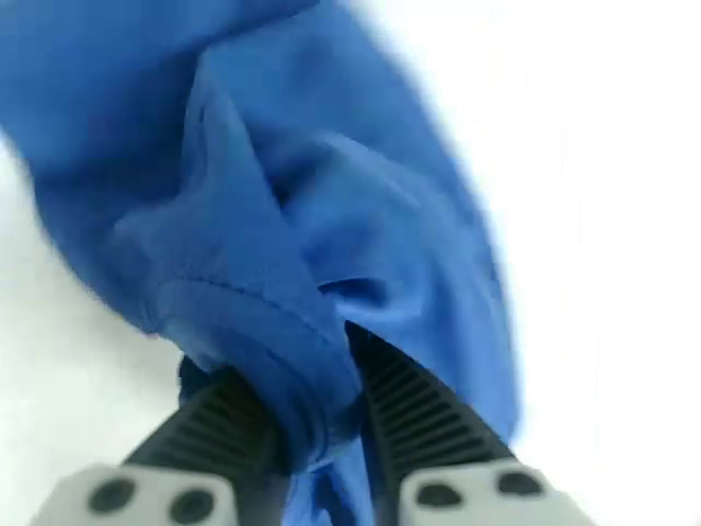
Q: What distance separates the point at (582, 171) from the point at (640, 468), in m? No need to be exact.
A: ~0.14 m
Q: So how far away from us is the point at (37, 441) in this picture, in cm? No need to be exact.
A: ~19 cm
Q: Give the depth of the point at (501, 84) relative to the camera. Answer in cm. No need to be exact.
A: ~20 cm
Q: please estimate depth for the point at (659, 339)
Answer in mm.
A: ~219 mm
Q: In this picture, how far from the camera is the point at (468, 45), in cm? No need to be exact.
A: ~19 cm
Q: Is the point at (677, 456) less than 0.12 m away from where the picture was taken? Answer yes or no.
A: no
